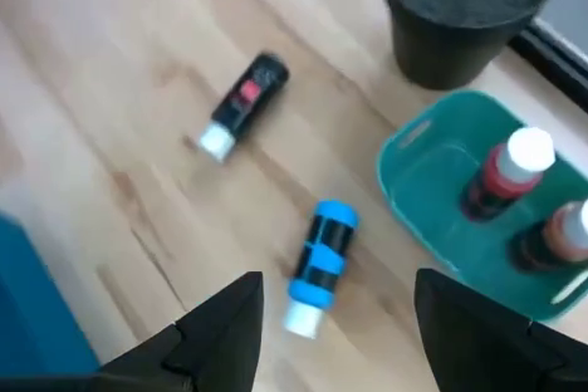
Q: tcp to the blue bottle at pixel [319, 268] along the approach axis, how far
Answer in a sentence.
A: The approach-axis offset between the TCP and the blue bottle at pixel [319, 268] is 0.167 m.
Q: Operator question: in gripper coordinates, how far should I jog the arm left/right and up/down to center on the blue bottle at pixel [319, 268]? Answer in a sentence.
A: The in-plane displacement from the gripper axis to the blue bottle at pixel [319, 268] amounts to 0.004 m left and 0.077 m down.
